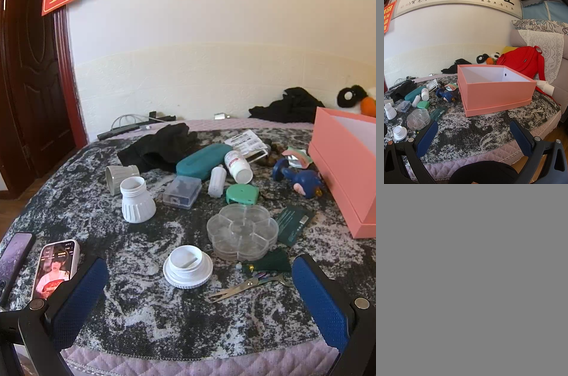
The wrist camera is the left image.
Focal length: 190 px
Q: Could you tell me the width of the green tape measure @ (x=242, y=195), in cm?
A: It's about 6.0 centimetres across.
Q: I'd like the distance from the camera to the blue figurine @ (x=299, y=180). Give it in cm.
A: 32.3 centimetres.
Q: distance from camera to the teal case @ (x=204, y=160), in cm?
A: About 41.5 centimetres.
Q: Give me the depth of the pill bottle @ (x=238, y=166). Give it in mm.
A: It's roughly 383 millimetres from the lens.
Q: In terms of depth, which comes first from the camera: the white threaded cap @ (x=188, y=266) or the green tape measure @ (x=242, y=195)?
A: The white threaded cap is closest.
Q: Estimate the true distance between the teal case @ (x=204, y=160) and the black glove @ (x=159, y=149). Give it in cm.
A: Close to 10.2 centimetres.
